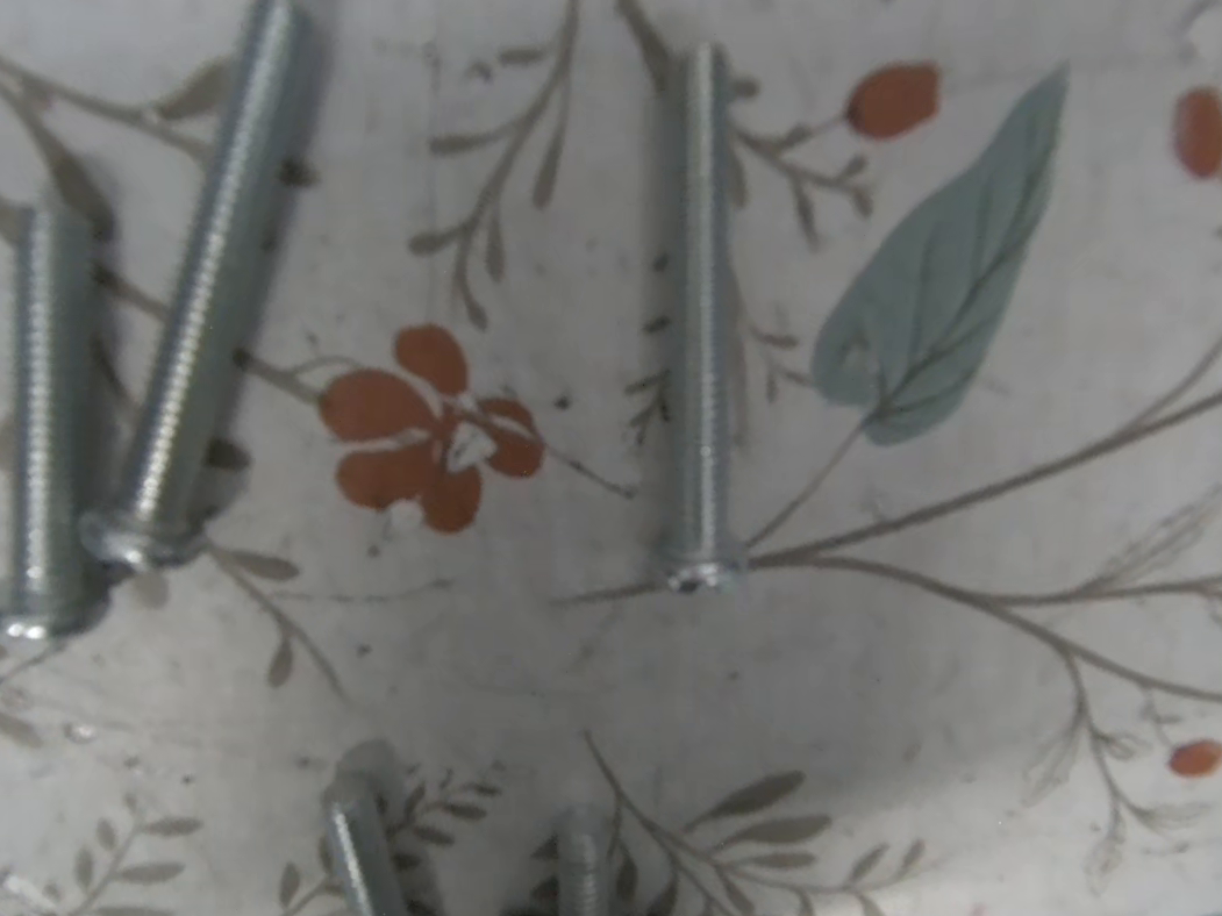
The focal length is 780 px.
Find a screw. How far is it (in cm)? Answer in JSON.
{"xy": [138, 535], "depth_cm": 6.9}
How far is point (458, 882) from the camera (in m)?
0.093
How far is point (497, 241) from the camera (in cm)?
6.9
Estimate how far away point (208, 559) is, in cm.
7.5
